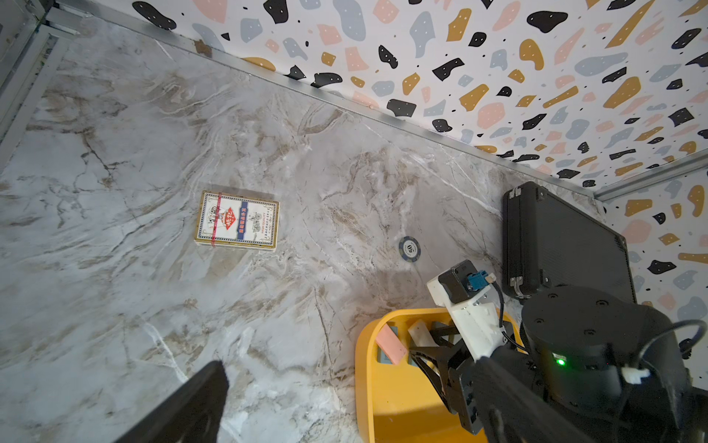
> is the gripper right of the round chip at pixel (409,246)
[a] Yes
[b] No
b
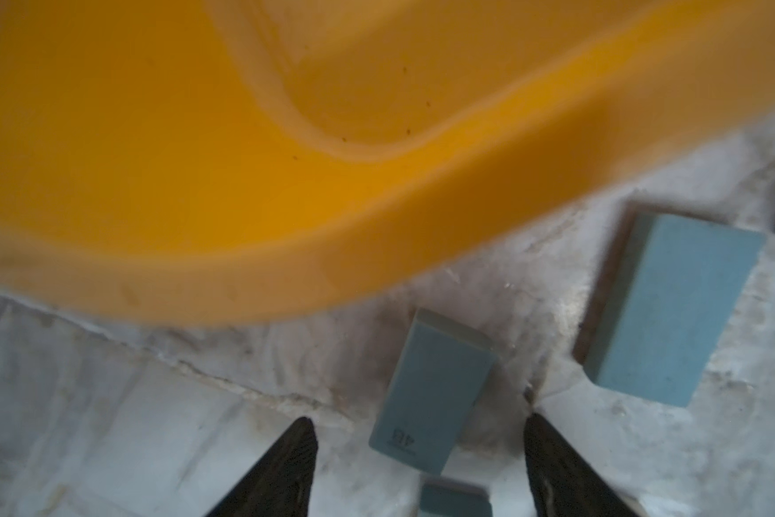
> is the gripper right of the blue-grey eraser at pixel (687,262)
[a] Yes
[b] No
b
